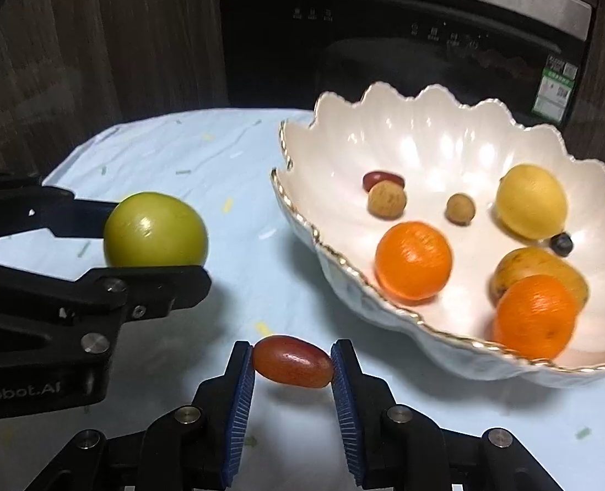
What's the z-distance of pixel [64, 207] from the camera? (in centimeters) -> 12.3 centimeters.
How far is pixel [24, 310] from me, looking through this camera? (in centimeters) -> 6.7 centimeters.
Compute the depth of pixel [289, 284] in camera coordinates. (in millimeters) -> 207 millimeters.
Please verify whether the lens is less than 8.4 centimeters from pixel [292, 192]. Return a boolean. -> False
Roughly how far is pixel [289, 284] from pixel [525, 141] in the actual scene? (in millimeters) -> 261 millimeters.
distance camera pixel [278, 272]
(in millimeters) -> 214 millimeters.
